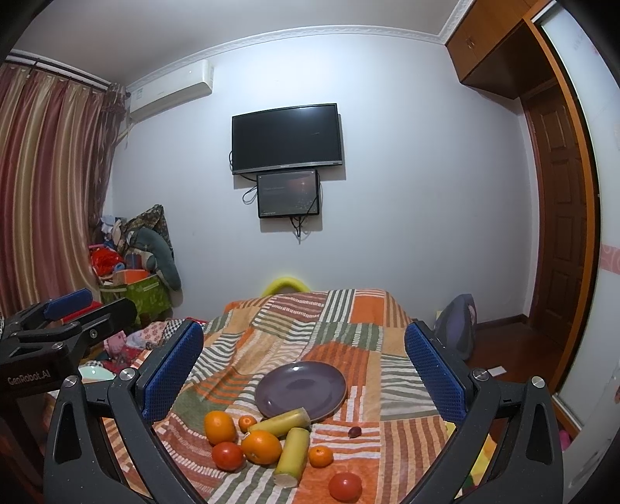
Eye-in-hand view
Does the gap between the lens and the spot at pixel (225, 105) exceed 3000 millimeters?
Nope.

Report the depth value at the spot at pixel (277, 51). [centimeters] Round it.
It's 136 centimeters away.

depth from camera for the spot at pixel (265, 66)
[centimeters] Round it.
Maybe 139 centimeters.

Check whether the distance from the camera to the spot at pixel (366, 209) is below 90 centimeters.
Nope.

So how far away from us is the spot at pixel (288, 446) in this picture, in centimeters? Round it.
Depth: 28 centimeters.

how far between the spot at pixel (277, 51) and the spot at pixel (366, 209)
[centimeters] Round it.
My estimate is 144 centimeters.

